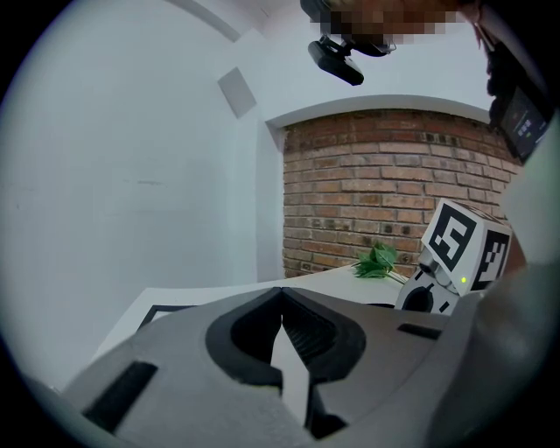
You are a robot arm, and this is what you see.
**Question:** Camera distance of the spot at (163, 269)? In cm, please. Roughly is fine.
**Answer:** 36 centimeters

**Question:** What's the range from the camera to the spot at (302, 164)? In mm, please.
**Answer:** 643 millimeters

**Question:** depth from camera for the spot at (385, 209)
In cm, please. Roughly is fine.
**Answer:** 46 centimeters

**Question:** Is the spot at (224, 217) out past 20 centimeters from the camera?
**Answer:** Yes

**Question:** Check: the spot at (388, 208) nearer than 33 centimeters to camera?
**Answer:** No

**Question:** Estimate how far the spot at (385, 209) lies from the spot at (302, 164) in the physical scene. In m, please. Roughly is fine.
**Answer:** 0.45 meters

